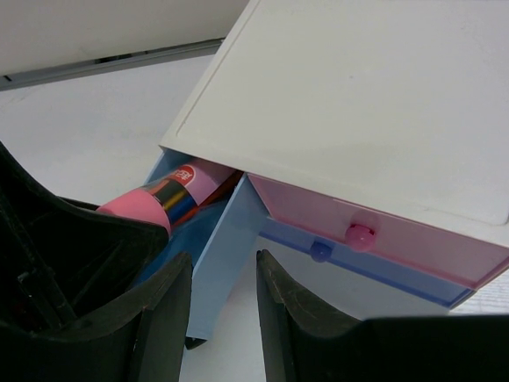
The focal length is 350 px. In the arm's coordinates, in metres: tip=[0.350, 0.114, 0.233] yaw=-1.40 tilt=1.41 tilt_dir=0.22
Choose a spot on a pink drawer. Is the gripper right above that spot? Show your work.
Pink drawer: pixel (461, 259)
Going straight down, the gripper lands at: (254, 290)
Gap right in the picture: about 0.110 m
Gap up in the picture: about 0.015 m
Picture right, in the arm's axes = (cos(yaw), sin(yaw)) = (cos(-1.40), sin(-1.40)) = (0.170, -0.985)
Picture up, in the arm's axes = (-sin(yaw), cos(yaw)) = (0.985, 0.170)
Move = gap right * picture right + gap up * picture up = 0.110 * (0.170, -0.985) + 0.015 * (0.985, 0.170) = (0.033, -0.106) m
New position = tip + move = (0.350, 0.114) + (0.033, -0.106) = (0.383, 0.008) m
Distance to move = sqrt(0.033^2 + (-0.106)^2) = 0.111 m
Lined up (within 0.02 m)? 0.111 >= 0.02, so no
